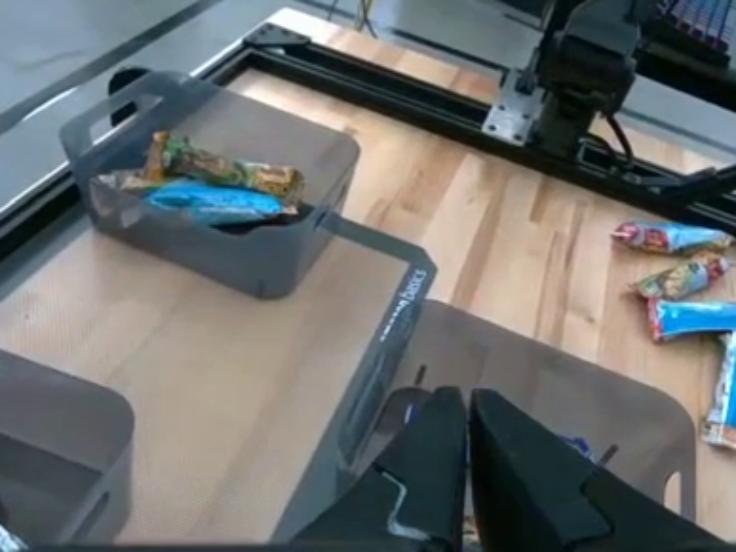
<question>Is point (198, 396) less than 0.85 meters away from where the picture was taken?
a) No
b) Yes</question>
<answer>b</answer>
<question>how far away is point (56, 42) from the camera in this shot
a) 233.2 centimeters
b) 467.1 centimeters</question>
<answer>a</answer>
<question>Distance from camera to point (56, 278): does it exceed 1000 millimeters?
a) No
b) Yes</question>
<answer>a</answer>
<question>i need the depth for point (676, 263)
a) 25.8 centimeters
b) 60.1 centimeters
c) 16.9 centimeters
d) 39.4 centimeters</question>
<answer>b</answer>
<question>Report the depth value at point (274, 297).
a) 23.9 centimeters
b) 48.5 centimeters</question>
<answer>b</answer>
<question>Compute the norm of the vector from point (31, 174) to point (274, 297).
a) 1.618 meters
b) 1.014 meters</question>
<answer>a</answer>
